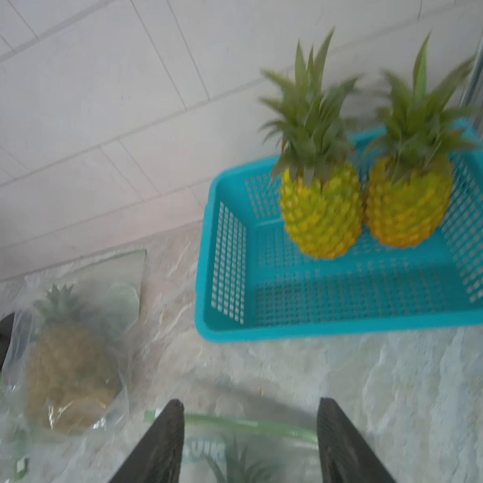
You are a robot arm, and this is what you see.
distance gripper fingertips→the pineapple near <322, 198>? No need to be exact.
~26 cm.
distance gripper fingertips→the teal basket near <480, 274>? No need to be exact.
~35 cm.
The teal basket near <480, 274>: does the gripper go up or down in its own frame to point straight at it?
Down.
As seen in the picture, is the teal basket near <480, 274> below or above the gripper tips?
Above.
